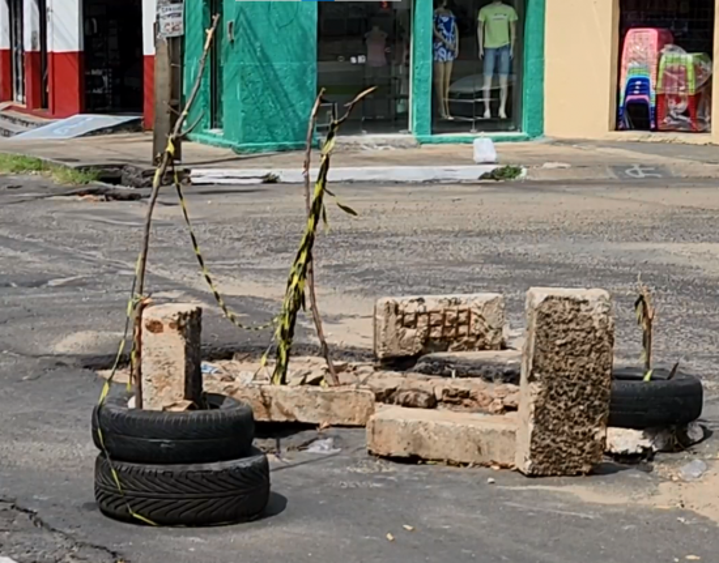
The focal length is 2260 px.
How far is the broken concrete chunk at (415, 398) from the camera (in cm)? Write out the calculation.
Edges: (393, 397), (436, 399)
Actual span ≈ 22.9 cm
Span in the image = √((436 − 393)² + (399 − 397)²) = 43 px
Depth = focal length × actual span / span in the image = 2260 × 22.9 / 43 = 1203.6 cm
